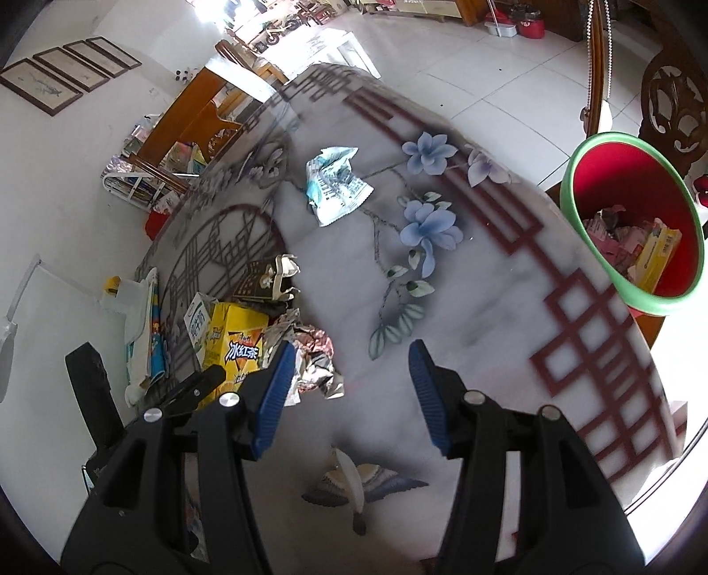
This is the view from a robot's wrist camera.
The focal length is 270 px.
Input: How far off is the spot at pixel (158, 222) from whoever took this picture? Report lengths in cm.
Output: Looks like 91.4 centimeters.
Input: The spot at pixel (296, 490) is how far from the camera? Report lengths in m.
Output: Depth: 0.213 meters.
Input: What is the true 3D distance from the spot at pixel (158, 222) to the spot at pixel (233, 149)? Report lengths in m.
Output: ~0.660 meters
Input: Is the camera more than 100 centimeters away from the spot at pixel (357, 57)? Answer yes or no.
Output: yes
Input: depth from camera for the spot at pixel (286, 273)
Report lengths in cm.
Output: It's 28.3 centimeters away.
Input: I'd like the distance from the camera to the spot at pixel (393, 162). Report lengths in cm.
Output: Somewhere near 27.5 centimeters.
